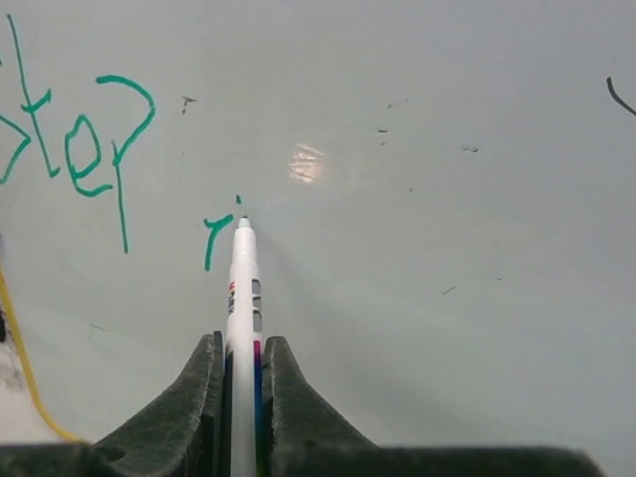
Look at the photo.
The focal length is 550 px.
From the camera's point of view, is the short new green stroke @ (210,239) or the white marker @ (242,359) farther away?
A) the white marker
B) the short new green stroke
B)

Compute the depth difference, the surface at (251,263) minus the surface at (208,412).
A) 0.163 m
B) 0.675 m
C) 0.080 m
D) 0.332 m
C)

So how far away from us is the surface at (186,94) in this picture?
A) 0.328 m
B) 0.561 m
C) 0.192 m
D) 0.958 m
C)

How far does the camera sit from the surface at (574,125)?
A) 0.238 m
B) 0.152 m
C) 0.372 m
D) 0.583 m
B)

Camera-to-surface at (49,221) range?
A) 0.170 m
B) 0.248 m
B)

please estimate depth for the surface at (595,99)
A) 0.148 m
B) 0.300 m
A)

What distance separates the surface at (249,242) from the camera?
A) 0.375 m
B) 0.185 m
B)

